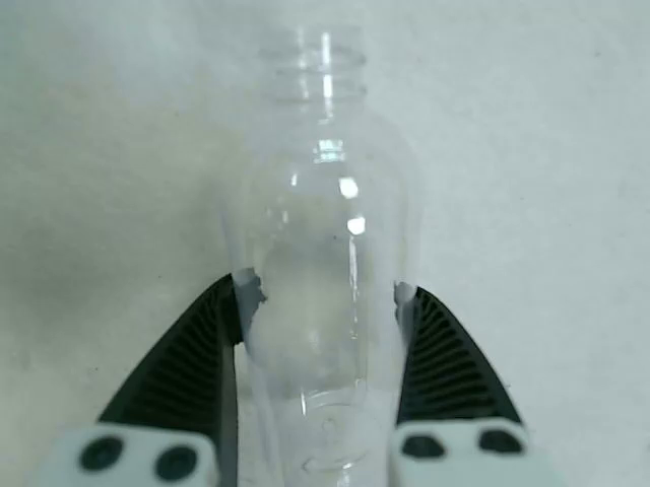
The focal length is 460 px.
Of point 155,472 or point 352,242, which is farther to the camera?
point 352,242

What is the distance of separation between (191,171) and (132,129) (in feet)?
0.057

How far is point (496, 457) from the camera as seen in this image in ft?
0.241

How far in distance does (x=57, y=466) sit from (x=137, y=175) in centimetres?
7.4

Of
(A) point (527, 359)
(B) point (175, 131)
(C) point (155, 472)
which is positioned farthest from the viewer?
(A) point (527, 359)

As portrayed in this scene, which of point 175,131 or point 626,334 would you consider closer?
point 175,131

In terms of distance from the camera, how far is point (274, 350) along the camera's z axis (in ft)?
0.486

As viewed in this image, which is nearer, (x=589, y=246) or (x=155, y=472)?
(x=155, y=472)

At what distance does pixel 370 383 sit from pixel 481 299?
47mm

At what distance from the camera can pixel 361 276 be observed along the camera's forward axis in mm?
143

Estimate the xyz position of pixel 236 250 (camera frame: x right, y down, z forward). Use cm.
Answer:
(-2.9, 0.2, 13.7)

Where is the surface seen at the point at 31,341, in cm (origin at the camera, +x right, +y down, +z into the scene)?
(-8.6, 2.8, 13.0)

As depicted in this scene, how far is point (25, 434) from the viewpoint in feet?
0.454

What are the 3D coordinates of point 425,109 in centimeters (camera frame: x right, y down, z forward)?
(2.5, -3.8, 12.8)

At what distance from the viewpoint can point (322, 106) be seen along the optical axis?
127 mm

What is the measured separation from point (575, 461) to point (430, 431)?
13.9 centimetres

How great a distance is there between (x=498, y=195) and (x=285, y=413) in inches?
3.94

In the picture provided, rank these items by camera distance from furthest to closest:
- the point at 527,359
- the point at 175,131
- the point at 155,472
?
the point at 527,359 > the point at 175,131 > the point at 155,472

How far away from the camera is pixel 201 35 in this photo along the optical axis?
0.113m

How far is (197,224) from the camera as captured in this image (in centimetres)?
12.8

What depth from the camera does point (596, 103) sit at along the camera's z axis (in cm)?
13.6

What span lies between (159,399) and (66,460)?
0.019m

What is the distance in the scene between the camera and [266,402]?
15.5 cm
